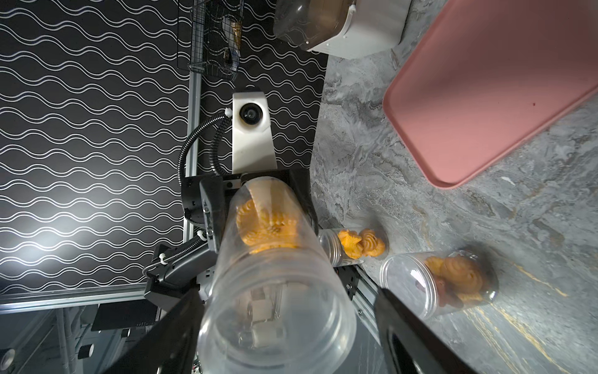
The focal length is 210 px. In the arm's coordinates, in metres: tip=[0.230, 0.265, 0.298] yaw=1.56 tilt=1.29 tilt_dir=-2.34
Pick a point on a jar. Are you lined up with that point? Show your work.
Jar: at (439, 282)
Going straight down, the gripper lands at: (573, 274)
Offset right in the picture: about -0.076 m
Offset up in the picture: about -0.014 m
Picture right, in the arm's axes = (cos(yaw), sin(yaw)) = (cos(1.56), sin(1.56)) = (0.011, 1.000)
Picture up, in the arm's axes = (-sin(yaw), cos(yaw)) = (-1.000, 0.011)
Move = offset right * picture right + offset up * picture up = -0.076 * (0.011, 1.000) + (-0.014) * (-1.000, 0.011) = (0.013, -0.076) m
New position = tip + move = (0.230, 0.265) + (0.013, -0.076) = (0.243, 0.189) m
Distance to move = sqrt(0.013^2 + (-0.076)^2) = 0.077 m
Lined up (within 0.02 m)? 0.077 >= 0.02, so no
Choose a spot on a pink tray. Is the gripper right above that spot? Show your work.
Pink tray: at (499, 69)
Going straight down, the gripper lands at: (573, 274)
Offset right in the picture: about -0.005 m
Offset up in the picture: about 0.218 m
Picture right, in the arm's axes = (cos(yaw), sin(yaw)) = (cos(1.56), sin(1.56)) = (0.011, 1.000)
Picture up, in the arm's axes = (-sin(yaw), cos(yaw)) = (-1.000, 0.011)
Move = offset right * picture right + offset up * picture up = -0.005 * (0.011, 1.000) + 0.218 * (-1.000, 0.011) = (-0.218, -0.003) m
New position = tip + move = (0.230, 0.265) + (-0.218, -0.003) = (0.012, 0.262) m
Distance to move = sqrt((-0.218)^2 + (-0.003)^2) = 0.218 m
Lined up (within 0.02 m)? 0.218 >= 0.02, so no
